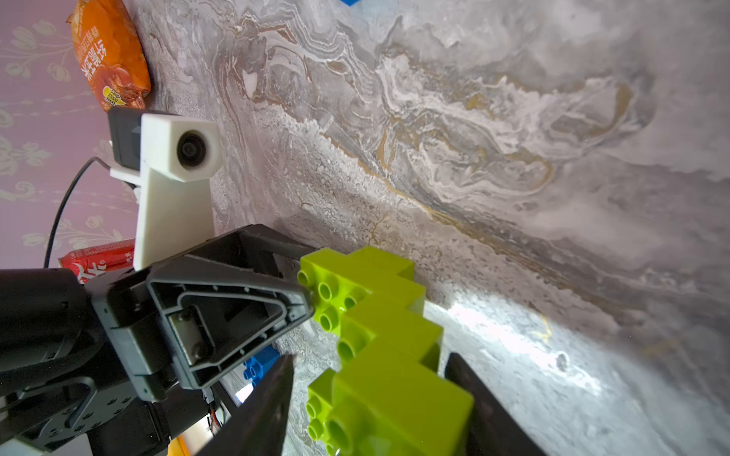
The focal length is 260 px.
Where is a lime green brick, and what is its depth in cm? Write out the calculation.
Position in the image: (373, 320)
Edge pixels: (341, 327), (442, 334)
Size in the image = √((442 - 341)² + (334 - 327)²) = 101 px
Real size ≈ 3.7 cm
Depth = focal length · real size / size in the image = 260 · 3.7 / 101 = 9.5 cm
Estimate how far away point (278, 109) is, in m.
0.183
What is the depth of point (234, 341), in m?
0.147
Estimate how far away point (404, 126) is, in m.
0.126
